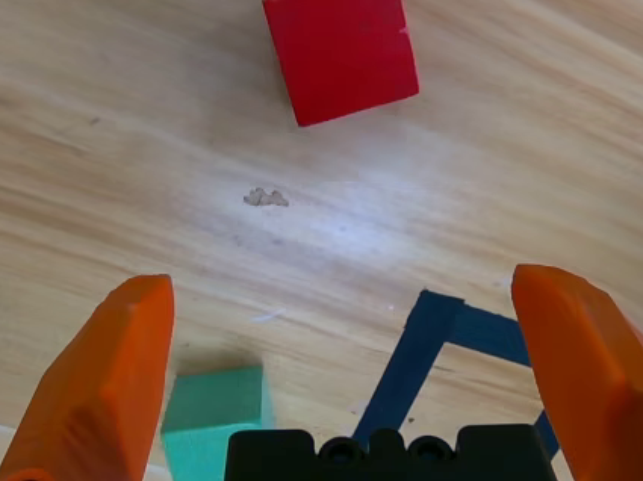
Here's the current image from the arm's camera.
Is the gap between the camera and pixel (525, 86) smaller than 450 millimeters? Yes.
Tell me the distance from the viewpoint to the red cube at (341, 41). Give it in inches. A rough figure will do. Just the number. 7
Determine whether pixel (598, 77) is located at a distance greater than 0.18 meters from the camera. Yes.
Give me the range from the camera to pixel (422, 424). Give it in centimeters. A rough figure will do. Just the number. 28
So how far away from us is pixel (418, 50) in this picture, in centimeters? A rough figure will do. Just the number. 22
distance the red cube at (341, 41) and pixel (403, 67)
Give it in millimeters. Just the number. 21
